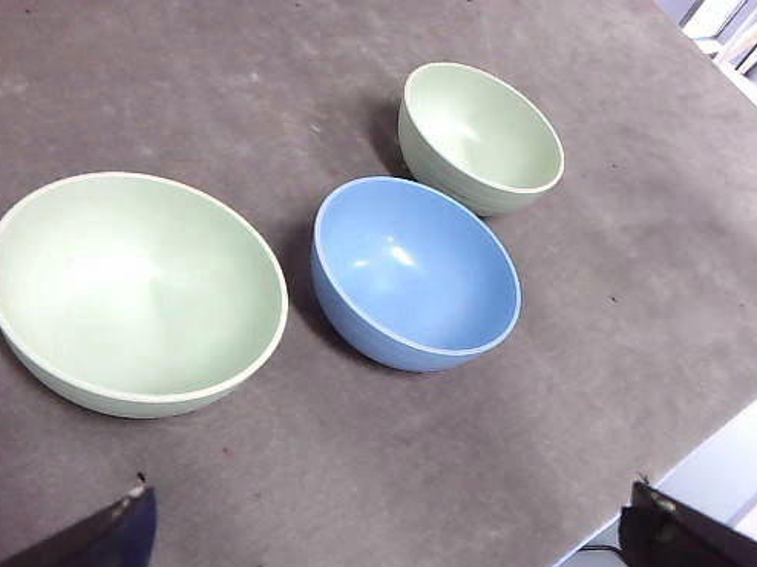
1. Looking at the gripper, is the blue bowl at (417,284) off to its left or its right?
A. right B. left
A
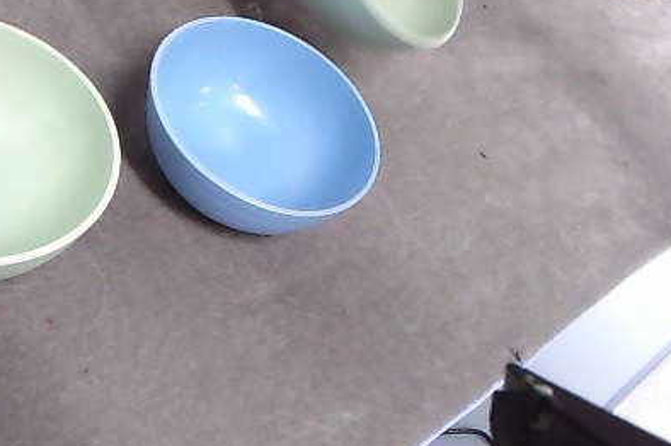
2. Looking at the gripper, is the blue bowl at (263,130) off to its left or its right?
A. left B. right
B
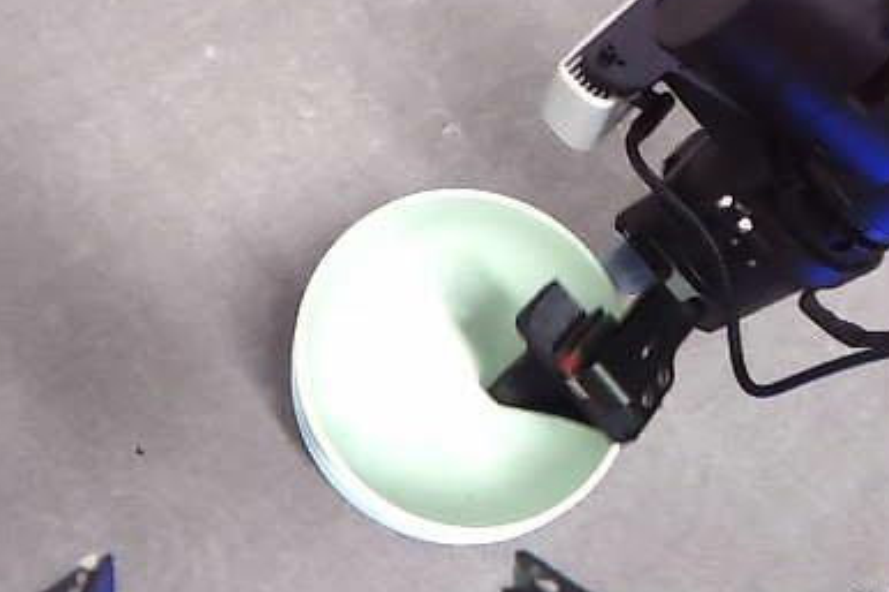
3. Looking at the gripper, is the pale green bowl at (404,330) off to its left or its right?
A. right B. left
A
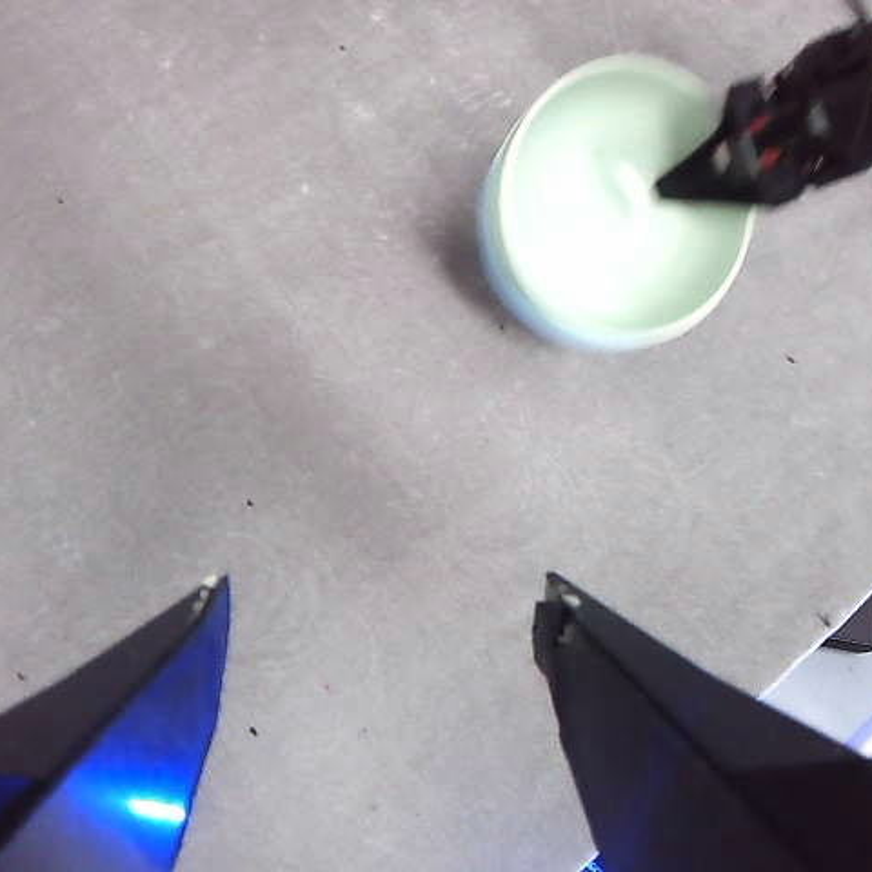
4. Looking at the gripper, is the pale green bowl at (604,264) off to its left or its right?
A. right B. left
A
